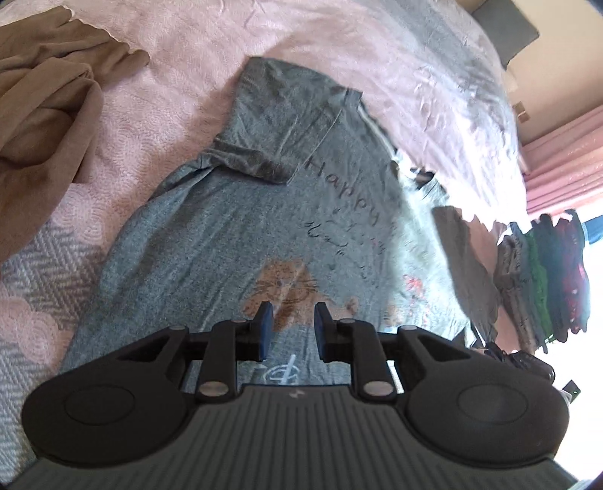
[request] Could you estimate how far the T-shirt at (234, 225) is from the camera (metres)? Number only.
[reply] 0.217
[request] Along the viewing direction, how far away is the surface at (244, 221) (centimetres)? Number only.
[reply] 22.2
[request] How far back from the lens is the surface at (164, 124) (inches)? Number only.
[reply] 8.6
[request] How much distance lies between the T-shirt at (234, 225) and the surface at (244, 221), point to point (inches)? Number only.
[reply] 0.4
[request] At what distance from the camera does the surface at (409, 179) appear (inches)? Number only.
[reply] 15.6
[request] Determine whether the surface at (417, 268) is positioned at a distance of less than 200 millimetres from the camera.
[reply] No
